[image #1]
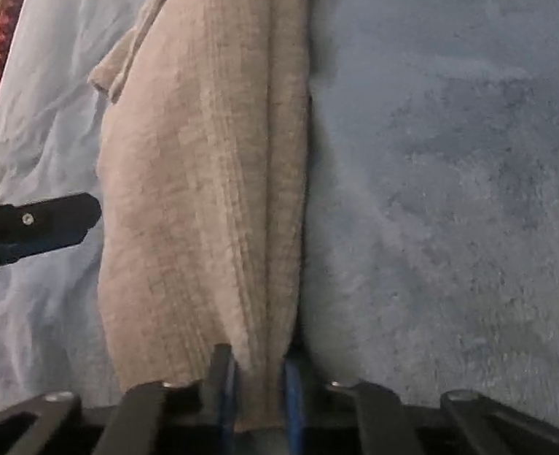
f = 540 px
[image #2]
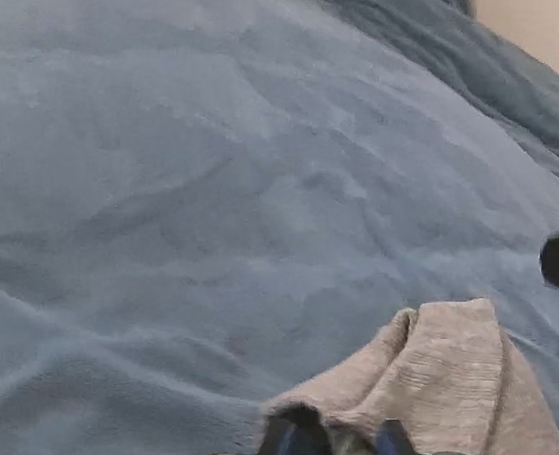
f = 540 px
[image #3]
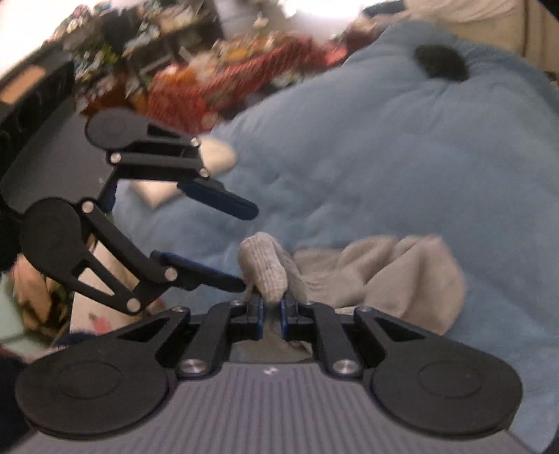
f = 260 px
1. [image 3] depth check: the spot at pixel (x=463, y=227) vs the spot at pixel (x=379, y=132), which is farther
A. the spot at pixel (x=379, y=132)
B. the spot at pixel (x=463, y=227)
A. the spot at pixel (x=379, y=132)
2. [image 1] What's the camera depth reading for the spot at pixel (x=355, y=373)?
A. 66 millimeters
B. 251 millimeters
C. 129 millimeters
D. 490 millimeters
C. 129 millimeters
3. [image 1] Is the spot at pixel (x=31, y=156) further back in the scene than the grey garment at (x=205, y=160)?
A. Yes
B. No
A. Yes
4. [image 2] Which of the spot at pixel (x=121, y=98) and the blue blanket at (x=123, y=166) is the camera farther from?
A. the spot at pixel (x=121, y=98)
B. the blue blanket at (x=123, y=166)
A. the spot at pixel (x=121, y=98)
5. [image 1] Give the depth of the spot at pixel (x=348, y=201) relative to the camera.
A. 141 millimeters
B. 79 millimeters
A. 141 millimeters
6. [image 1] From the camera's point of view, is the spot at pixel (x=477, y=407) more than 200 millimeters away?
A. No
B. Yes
A. No
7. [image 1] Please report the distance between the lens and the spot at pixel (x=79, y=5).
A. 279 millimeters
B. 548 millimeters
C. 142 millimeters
B. 548 millimeters
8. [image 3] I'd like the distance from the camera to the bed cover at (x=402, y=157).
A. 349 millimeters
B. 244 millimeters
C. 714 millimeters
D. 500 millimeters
D. 500 millimeters
